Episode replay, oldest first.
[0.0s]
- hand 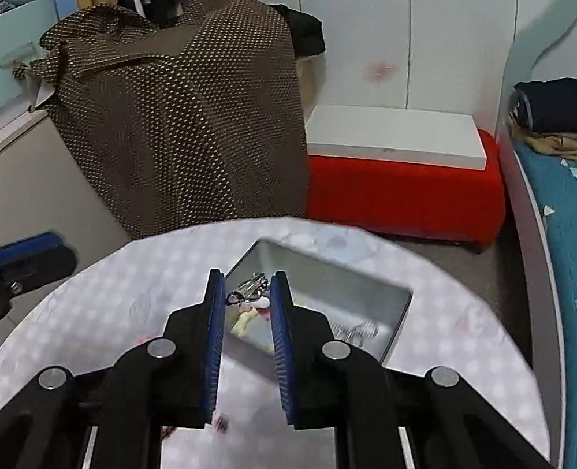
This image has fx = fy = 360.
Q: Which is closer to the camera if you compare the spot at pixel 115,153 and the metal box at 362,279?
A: The metal box at 362,279
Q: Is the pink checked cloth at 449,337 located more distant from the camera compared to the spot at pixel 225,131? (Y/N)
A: N
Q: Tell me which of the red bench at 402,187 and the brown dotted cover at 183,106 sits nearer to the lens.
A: The brown dotted cover
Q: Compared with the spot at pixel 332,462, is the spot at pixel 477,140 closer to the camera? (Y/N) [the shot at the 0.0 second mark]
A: N
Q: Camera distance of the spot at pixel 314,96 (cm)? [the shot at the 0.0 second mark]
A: 134.6 cm
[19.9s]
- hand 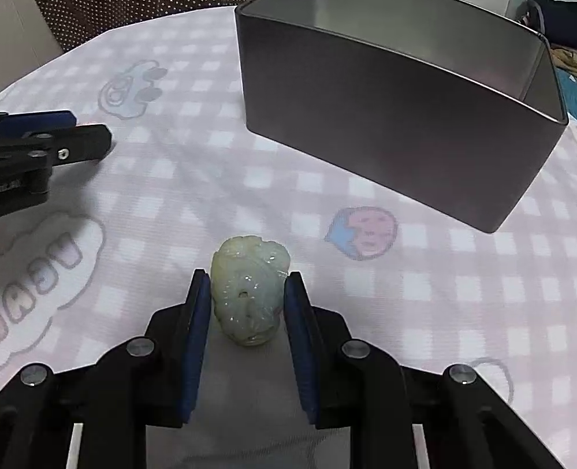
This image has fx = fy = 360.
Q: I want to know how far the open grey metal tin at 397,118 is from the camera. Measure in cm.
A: 13.2 cm
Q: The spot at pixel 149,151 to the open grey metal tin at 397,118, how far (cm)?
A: 12.6 cm
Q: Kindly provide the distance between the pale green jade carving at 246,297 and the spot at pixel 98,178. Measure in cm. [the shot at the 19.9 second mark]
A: 10.9 cm
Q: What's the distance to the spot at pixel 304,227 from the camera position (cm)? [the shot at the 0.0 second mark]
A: 42.2 cm
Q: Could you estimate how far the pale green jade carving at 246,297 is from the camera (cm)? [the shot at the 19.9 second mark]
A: 11.8 cm
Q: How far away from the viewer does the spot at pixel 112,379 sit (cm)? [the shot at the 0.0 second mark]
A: 6.6 cm
